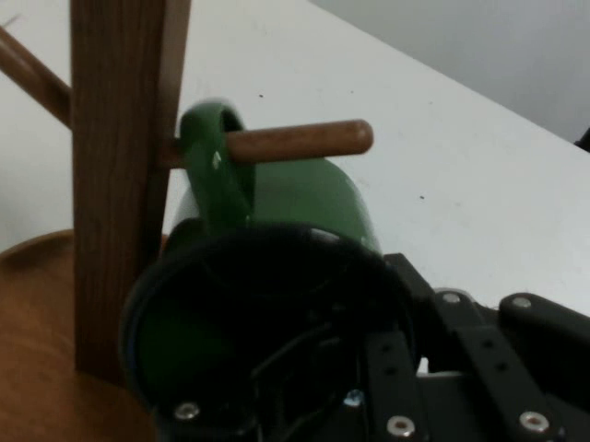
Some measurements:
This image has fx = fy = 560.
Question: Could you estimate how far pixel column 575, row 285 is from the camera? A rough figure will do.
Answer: 39 cm.

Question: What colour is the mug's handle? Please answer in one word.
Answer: Green

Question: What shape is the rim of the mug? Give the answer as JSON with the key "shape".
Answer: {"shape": "round"}

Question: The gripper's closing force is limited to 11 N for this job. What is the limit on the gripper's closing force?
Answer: 11 N

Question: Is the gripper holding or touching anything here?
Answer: The gripper's fingers are at the mug, but whether they are gripping it isn't clear.

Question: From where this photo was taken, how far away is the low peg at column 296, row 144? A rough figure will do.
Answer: 15 cm.

